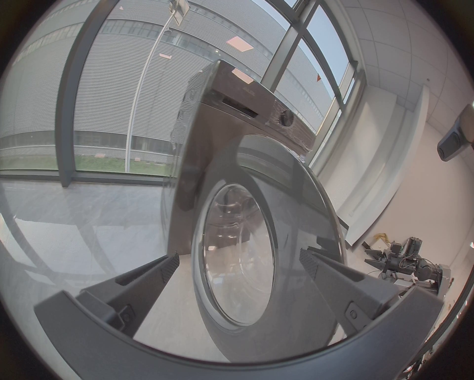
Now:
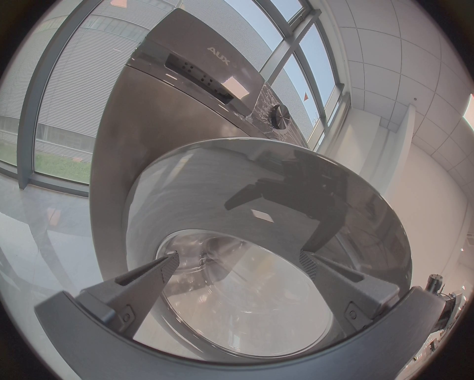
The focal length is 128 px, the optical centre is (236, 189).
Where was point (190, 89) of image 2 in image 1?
[235, 113]
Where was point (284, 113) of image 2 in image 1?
[290, 116]
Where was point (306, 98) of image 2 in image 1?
[319, 78]
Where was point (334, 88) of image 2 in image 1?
[348, 66]
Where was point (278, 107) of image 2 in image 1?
[285, 112]
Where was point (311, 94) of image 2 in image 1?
[324, 74]
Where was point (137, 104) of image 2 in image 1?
[210, 124]
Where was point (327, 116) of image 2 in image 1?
[343, 94]
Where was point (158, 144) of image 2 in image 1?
[220, 143]
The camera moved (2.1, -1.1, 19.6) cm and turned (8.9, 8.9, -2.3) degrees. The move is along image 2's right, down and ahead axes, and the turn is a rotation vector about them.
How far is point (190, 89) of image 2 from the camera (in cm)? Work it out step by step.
In image 1: (235, 113)
Lens distortion: too large to triangulate
Depth by eye ≈ 15.4 cm
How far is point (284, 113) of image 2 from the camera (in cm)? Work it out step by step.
In image 1: (290, 116)
Lens distortion: too large to triangulate
Depth by eye ≈ 26.5 cm
